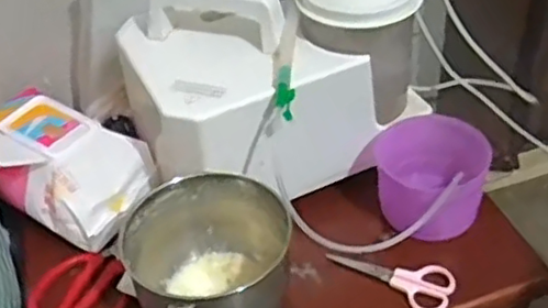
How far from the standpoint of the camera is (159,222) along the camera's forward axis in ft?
1.955

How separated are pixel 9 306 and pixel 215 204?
0.705ft

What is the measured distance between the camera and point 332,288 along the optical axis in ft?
2.187

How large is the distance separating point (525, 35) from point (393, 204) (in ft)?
1.960

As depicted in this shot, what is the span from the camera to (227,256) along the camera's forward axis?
684 millimetres

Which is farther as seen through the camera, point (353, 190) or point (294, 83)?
point (353, 190)

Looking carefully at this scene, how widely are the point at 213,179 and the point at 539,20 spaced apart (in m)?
0.741

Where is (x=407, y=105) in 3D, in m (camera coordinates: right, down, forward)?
(0.139, -0.051, 0.740)

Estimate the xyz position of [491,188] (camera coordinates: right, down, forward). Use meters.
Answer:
(0.385, 0.061, 1.268)

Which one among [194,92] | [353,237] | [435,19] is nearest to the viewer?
[194,92]

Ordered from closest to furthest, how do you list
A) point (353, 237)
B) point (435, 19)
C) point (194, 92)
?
point (194, 92) < point (353, 237) < point (435, 19)

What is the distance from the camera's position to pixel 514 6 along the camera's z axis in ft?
3.631

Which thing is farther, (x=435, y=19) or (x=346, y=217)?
(x=435, y=19)

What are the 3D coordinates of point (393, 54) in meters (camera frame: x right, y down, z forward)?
(0.118, -0.098, 0.698)

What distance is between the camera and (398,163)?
0.698 metres

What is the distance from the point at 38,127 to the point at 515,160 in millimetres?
833

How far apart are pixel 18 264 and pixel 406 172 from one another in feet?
1.296

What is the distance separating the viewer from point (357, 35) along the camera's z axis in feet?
2.216

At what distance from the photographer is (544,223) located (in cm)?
124.8

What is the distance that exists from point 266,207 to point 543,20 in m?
0.734

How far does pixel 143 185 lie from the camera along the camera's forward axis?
71.7cm

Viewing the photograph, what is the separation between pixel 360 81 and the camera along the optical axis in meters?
0.668
